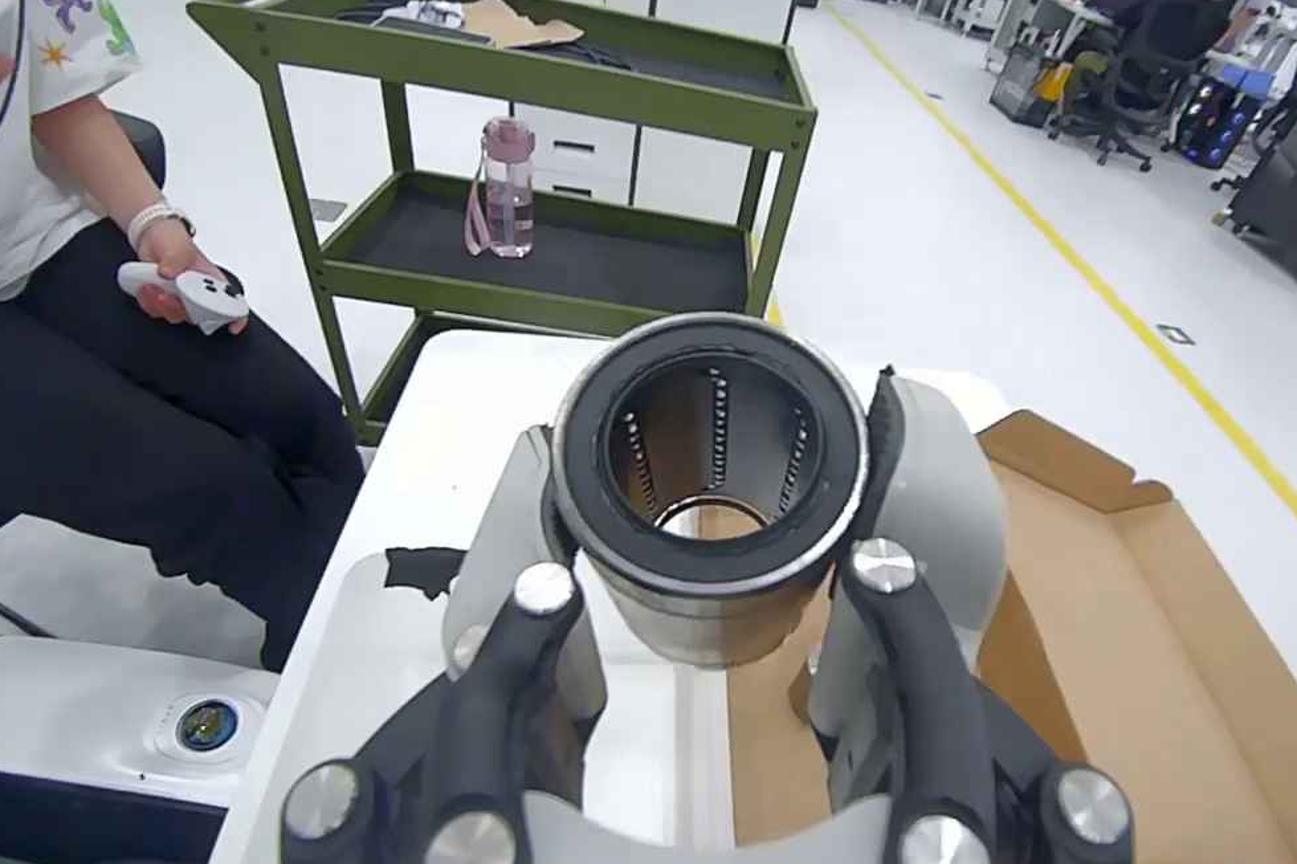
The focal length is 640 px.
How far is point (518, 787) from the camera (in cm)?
6.4
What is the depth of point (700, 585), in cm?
9.6
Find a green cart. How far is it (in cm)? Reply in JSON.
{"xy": [602, 270], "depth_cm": 104.6}
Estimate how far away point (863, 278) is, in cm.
197.7
